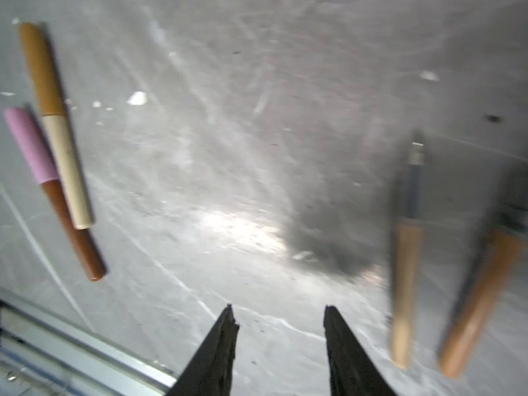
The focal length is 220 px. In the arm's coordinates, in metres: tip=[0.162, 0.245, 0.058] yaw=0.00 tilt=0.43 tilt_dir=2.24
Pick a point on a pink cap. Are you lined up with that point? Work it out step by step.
Pink cap: pixel (22, 125)
Where the gripper would land: (296, 265)
Offset right in the image ≈ -0.207 m
Offset up in the image ≈ 0.086 m
Image right, in the arm's axes = (cos(yaw), sin(yaw)) = (cos(0.00), sin(0.00)) = (1.000, 0.000)
Image up, in the arm's axes = (-sin(yaw), cos(yaw)) = (0.000, 1.000)
Move = offset right × image right + offset up × image up = -0.207 × (1.000, 0.000) + 0.086 × (0.000, 1.000) = (-0.207, 0.086) m
New position = tip + move = (0.162, 0.245) + (-0.207, 0.086) = (-0.045, 0.331) m
Distance to move = √((-0.207)² + 0.086²) = 0.224 m
Lined up (within 0.02 m)? 0.224 ≥ 0.02, so no
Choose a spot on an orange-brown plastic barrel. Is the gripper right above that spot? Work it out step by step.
Orange-brown plastic barrel: pixel (35, 48)
Where the gripper would land: (296, 265)
Offset right in the image ≈ -0.182 m
Offset up in the image ≈ 0.134 m
Image right, in the arm's axes = (cos(yaw), sin(yaw)) = (cos(0.00), sin(0.00)) = (1.000, 0.000)
Image up, in the arm's axes = (-sin(yaw), cos(yaw)) = (0.000, 1.000)
Move = offset right × image right + offset up × image up = -0.182 × (1.000, 0.000) + 0.134 × (0.000, 1.000) = (-0.182, 0.134) m
New position = tip + move = (0.162, 0.245) + (-0.182, 0.134) = (-0.020, 0.379) m
Distance to move = √((-0.182)² + 0.134²) = 0.226 m
Lined up (within 0.02 m)? 0.226 ≥ 0.02, so no
